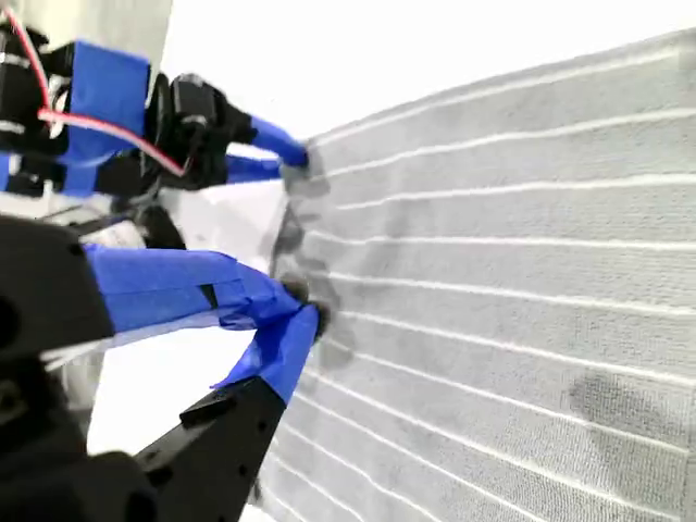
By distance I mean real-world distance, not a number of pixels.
> Q: distance between the spot at pixel (622, 487) and the spot at pixel (485, 482)? Reply in plain English.
Approximately 6.4 cm.
> What distance is the spot at pixel (485, 482) from the camera at? Reply in plain English.
24.2 cm from the camera.
> Which object has the greater depth, the spot at pixel (440, 226) or the spot at pixel (286, 447)? Reply in plain English.
The spot at pixel (286, 447) is more distant.
> Say how much deeper the spot at pixel (437, 370) sits than the spot at pixel (622, 487). Reply in plain English.
7.2 cm behind.
